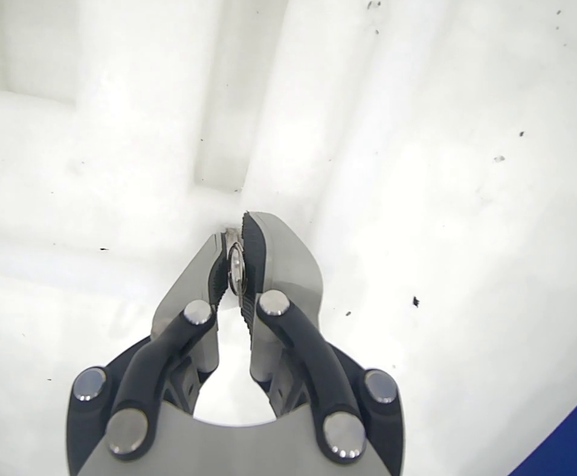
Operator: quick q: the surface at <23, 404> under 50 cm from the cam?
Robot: yes
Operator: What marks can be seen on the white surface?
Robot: It has small dark specks scattered across it.
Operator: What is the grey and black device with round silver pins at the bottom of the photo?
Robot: A robotic gripper
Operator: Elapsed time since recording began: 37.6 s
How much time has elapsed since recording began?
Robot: 37.6 s
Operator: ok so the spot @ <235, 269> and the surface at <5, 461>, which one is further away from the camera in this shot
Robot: the surface at <5, 461>
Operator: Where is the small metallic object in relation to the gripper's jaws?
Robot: Between the two jaws
